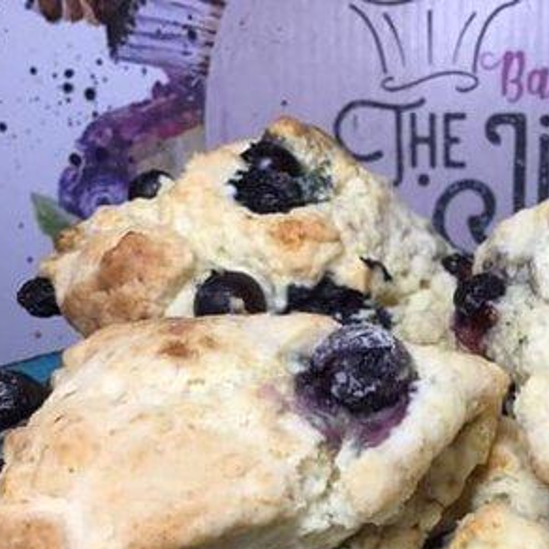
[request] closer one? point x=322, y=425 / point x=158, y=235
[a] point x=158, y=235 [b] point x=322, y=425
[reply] b
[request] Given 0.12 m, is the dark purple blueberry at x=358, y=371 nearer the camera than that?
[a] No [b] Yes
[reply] a
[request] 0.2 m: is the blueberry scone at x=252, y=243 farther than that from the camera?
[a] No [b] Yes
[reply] b
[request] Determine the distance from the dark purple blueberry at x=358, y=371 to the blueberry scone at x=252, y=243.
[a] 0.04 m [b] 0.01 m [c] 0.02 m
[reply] a
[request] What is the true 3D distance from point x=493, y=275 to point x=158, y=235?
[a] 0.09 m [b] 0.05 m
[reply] b
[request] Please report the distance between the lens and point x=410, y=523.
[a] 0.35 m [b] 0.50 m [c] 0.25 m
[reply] c
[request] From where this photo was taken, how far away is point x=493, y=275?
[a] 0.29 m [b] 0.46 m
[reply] a
